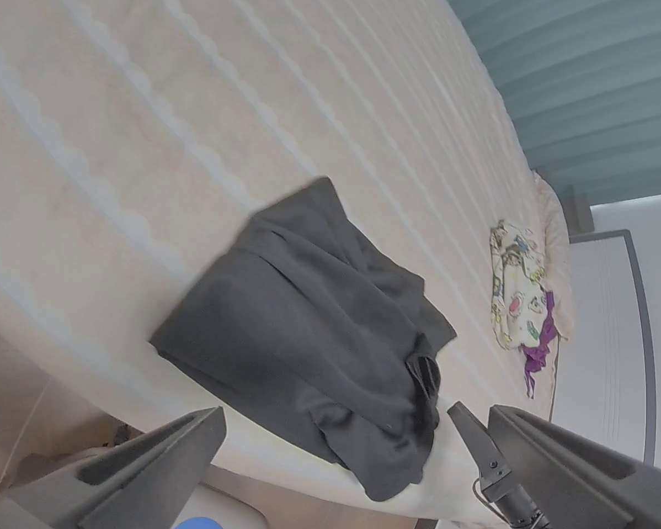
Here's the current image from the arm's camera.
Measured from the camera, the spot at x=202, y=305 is 181 millimetres away.
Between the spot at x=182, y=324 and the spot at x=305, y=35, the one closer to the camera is the spot at x=182, y=324.
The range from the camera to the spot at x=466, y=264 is 483 millimetres.
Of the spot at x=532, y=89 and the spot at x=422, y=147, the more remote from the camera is the spot at x=532, y=89.
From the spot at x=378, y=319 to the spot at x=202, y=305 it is 177 millimetres.
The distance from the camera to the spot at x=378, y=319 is 293 millimetres.
